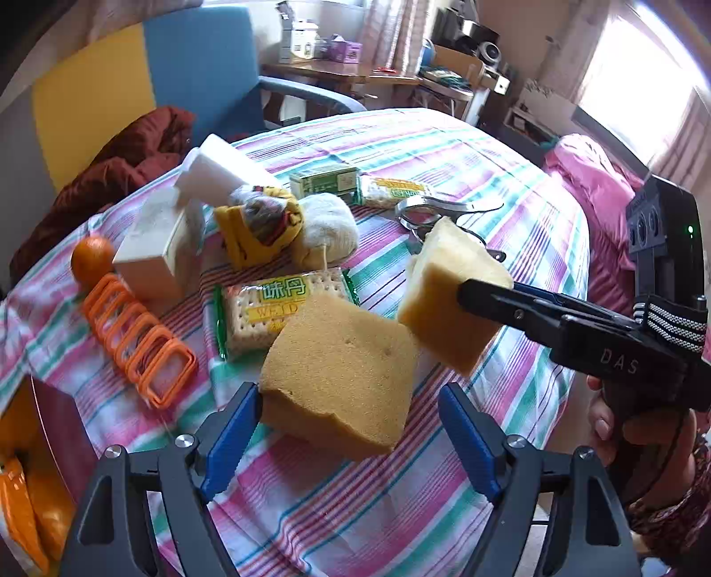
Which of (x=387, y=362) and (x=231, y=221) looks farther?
(x=231, y=221)

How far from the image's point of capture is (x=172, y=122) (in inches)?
18.10

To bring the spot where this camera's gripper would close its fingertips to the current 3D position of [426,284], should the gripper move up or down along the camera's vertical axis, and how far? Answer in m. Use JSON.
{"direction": "up", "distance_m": 0.048}

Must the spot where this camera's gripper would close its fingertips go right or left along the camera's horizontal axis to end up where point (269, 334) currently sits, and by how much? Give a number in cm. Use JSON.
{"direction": "left", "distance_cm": 5.2}

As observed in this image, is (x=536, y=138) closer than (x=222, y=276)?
No

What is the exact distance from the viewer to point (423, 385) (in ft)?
0.603

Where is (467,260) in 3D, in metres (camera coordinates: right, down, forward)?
(0.069, -0.029, 0.147)

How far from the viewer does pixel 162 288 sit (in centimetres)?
17.5

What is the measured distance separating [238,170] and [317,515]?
10.15 inches

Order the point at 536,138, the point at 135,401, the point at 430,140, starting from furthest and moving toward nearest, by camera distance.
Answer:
the point at 536,138, the point at 430,140, the point at 135,401

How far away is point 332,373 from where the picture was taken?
121 millimetres

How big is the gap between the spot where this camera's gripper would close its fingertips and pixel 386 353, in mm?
23

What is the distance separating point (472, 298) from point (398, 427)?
0.241 feet

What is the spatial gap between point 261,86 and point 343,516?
3.521ft

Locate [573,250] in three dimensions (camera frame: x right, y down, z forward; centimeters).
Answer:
(37.1, -9.9, 33.0)

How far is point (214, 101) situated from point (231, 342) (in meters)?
0.864

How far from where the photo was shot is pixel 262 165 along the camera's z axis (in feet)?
1.018

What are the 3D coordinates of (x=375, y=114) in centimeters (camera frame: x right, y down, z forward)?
(5.6, -42.9, 48.5)

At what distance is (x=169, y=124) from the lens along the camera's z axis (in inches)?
17.63

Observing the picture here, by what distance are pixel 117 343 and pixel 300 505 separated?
0.173 meters

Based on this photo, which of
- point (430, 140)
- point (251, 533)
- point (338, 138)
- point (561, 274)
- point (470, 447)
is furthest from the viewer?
point (430, 140)

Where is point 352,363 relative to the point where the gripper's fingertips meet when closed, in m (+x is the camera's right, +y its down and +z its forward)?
(0.002, -0.010, -0.004)

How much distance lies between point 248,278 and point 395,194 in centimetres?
18.4

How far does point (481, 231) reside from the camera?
0.295 meters

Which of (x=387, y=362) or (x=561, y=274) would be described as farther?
(x=561, y=274)

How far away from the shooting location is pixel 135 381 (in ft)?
0.459

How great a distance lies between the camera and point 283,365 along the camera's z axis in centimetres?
11.7
